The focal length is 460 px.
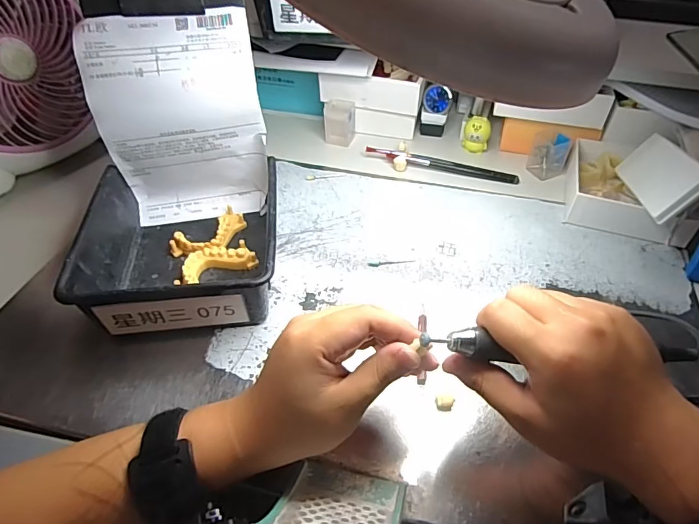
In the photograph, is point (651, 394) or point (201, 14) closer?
point (651, 394)

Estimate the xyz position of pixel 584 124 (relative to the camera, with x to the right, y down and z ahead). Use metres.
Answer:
(0.286, -0.167, 0.538)

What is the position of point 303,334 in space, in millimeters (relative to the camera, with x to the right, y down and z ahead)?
(-26, 42, 268)

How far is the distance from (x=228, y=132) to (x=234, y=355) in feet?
0.716

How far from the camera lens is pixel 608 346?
0.239 m

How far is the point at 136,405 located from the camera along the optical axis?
0.362 meters

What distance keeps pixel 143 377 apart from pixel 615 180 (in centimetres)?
54.3

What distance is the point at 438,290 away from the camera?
434 millimetres

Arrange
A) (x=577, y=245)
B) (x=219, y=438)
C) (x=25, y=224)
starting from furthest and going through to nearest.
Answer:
(x=25, y=224)
(x=577, y=245)
(x=219, y=438)

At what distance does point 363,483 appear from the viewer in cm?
30.9

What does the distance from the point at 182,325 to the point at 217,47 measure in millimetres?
253

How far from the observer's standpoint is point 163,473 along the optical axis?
0.869ft

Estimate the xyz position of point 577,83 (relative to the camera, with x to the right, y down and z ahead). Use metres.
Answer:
(0.116, -0.091, 0.225)

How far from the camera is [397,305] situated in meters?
0.420

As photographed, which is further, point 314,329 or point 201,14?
point 201,14

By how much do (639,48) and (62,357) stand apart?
2.392ft

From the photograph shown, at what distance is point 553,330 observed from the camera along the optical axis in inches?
9.57

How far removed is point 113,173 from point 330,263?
233 millimetres

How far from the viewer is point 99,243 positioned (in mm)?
418

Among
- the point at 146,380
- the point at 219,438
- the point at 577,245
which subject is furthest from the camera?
the point at 577,245

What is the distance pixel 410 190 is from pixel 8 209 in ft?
1.494

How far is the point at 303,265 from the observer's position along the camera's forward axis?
0.462 meters

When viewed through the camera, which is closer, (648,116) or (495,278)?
(495,278)
